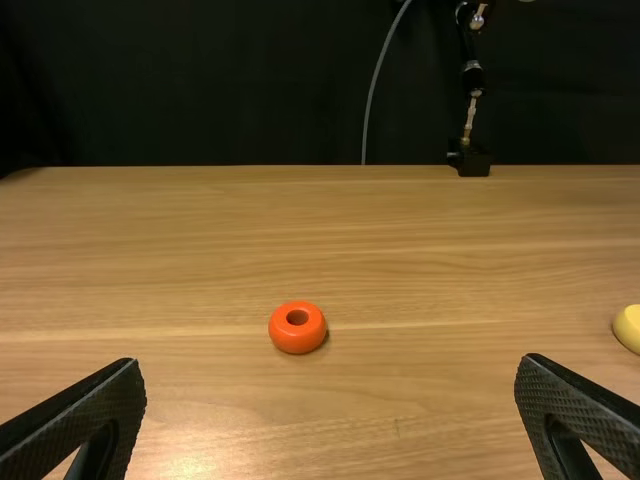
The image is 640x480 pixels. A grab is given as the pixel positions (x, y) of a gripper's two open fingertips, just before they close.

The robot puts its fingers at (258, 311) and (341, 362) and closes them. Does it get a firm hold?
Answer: Yes

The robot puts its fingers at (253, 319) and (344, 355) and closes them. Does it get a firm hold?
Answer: Yes

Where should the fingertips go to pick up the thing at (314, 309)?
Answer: [[255, 335], [338, 332]]

